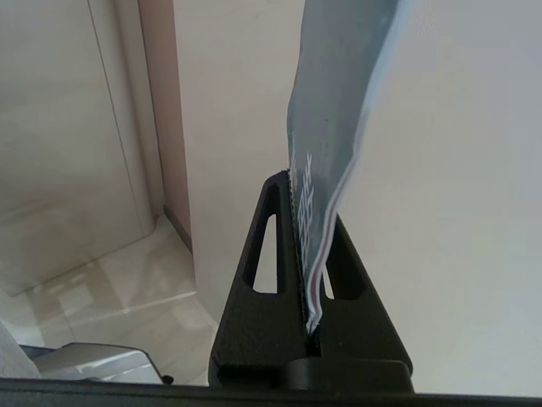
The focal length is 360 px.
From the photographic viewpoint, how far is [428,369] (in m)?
0.342

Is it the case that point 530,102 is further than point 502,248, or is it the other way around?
point 502,248

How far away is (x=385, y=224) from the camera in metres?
0.306

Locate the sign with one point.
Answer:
(329, 113)

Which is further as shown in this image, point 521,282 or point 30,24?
point 30,24

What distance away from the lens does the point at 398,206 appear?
0.942ft

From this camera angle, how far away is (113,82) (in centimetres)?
73.8

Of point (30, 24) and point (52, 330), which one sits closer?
point (30, 24)

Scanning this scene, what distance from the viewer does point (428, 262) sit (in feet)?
0.940

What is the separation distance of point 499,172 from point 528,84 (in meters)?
0.052

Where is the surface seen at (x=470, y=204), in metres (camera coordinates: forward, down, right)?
(0.240, 0.001, 0.129)

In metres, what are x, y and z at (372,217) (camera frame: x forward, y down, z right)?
(0.315, 0.013, 0.087)

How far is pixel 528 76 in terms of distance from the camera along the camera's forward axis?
186 millimetres

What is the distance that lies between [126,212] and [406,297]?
33.66 inches

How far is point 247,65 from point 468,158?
22.9 cm

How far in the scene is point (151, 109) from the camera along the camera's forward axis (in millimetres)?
860

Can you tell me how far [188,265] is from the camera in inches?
41.75

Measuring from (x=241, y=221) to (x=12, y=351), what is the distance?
30.8cm
